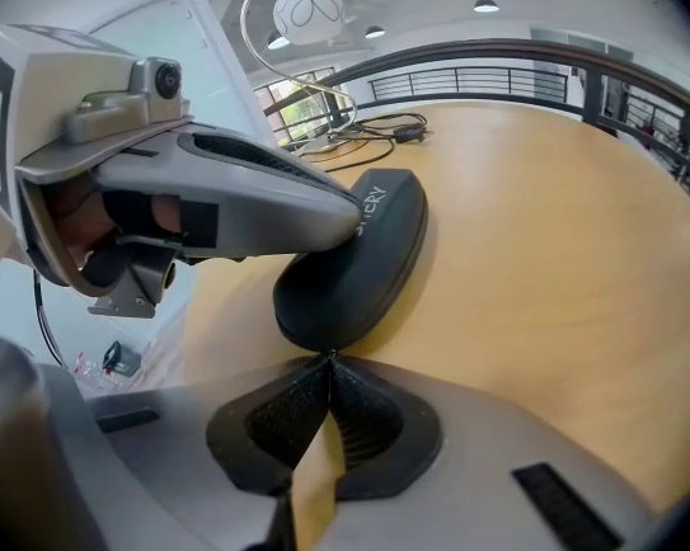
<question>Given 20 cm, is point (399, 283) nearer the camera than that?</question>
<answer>yes</answer>
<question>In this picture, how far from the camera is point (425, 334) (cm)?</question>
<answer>Point (425, 334) sits 11.2 cm from the camera.</answer>
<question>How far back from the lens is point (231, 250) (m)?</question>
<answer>Point (231, 250) sits 0.082 m from the camera.</answer>
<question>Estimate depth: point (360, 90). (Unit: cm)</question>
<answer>The camera sees point (360, 90) at a depth of 408.9 cm.</answer>
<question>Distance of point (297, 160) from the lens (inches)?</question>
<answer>The depth of point (297, 160) is 4.1 in.</answer>
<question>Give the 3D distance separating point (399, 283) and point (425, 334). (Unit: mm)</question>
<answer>The real-world distance between point (399, 283) and point (425, 334) is approximately 38 mm.</answer>
